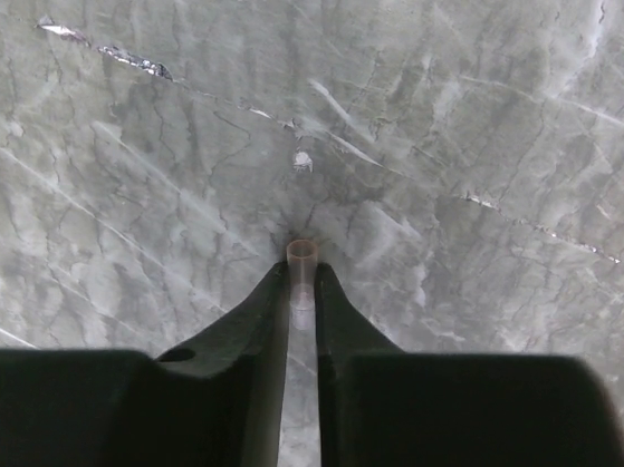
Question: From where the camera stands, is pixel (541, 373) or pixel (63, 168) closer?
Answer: Pixel (541, 373) is nearer the lens.

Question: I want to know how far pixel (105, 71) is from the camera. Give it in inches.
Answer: Looks like 4.6 in.

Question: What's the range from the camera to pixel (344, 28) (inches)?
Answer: Pixel (344, 28) sits about 4.2 in away.

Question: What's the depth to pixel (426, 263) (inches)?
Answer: Somewhere near 5.7 in.

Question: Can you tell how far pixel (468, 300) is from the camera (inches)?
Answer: It's 6.1 in away.

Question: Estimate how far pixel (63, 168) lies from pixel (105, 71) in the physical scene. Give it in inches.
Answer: That's roughly 1.4 in.

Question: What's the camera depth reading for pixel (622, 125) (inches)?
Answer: It's 4.6 in away.

